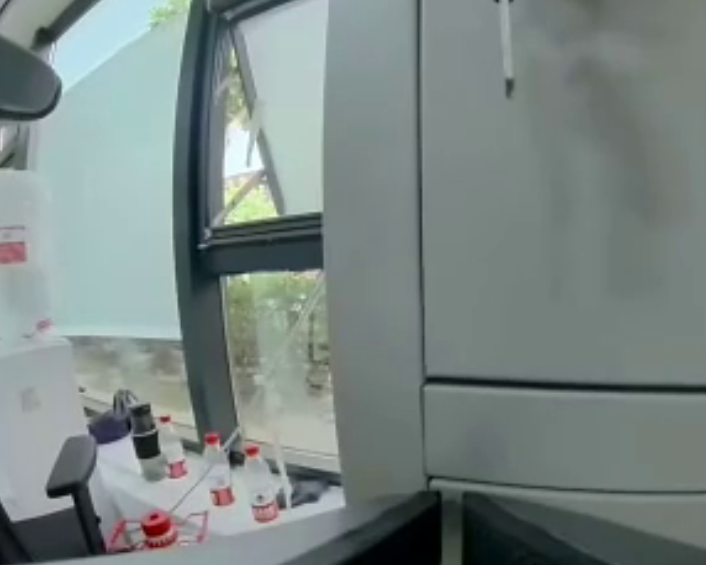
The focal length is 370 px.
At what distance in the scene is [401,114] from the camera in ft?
0.359

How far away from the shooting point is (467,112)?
0.335ft

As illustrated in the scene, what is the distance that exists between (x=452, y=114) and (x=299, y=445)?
47.60 inches

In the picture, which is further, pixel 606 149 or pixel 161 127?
pixel 161 127

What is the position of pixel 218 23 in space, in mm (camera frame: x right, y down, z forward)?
(-465, -815, 1097)

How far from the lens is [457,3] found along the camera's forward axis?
4.14 inches

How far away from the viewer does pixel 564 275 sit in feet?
0.294

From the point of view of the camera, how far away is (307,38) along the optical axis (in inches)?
41.40

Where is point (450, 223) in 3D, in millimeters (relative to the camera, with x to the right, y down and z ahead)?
(27, -17, 103)

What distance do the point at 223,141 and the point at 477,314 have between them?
1.266m

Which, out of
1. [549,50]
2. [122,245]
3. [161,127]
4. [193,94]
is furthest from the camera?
[122,245]

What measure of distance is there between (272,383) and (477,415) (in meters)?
1.216

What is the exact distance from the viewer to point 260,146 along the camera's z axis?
1186mm

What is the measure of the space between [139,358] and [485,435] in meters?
1.752

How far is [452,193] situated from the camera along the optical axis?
0.103 m

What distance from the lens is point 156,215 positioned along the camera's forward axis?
1.333 m

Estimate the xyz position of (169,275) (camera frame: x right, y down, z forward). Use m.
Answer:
(-0.656, -0.032, 1.337)

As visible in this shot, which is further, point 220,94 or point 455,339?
point 220,94

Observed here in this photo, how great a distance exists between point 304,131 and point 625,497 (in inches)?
45.89

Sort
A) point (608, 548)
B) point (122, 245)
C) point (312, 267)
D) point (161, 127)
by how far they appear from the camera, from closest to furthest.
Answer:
1. point (608, 548)
2. point (312, 267)
3. point (161, 127)
4. point (122, 245)

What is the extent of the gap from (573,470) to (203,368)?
3.951ft

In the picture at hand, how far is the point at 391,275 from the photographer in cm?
10.9

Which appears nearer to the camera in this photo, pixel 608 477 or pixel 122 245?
pixel 608 477
